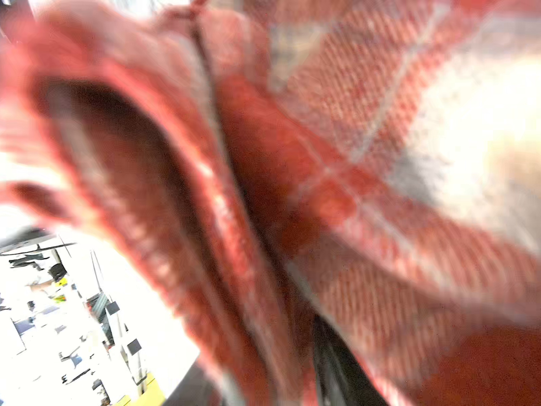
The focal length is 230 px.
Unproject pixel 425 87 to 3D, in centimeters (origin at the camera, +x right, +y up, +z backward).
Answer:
(3.8, 2.6, -5.3)

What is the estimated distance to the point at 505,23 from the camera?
0.143 ft

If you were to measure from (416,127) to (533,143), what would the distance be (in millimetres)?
22

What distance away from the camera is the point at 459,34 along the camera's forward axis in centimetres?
4.8

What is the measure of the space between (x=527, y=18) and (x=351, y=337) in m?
0.090

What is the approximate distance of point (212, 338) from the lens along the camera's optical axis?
65 mm

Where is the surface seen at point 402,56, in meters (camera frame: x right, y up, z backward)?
(0.033, 0.034, -0.055)

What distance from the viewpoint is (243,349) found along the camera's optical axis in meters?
0.071

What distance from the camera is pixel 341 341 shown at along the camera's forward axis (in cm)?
7.7

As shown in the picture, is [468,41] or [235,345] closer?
[468,41]

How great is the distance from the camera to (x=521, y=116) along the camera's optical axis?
45mm

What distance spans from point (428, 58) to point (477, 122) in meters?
0.018

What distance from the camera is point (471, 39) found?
0.047m

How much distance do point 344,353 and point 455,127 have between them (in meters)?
0.067

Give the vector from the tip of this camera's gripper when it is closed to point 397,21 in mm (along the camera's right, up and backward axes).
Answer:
(27, 91, 41)

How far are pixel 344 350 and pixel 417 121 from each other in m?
0.067

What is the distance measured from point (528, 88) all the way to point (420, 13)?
27 millimetres

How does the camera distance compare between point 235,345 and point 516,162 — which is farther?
point 235,345

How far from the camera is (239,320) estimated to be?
0.073 meters

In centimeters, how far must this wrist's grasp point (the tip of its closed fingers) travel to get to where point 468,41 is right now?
10.3

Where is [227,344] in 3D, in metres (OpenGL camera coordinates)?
(-0.012, -0.038, -0.067)

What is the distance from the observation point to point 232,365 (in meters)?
0.066
